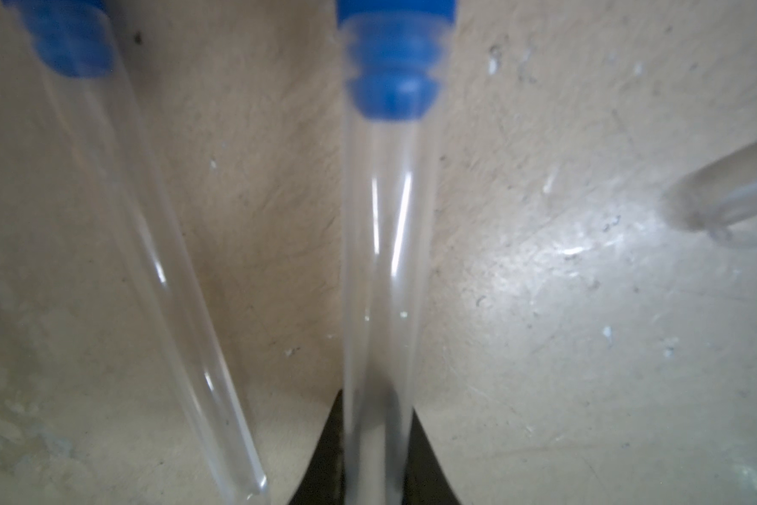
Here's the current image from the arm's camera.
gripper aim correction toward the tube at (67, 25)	left by 2.4 in and up by 3.9 in
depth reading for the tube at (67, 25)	2.3 in
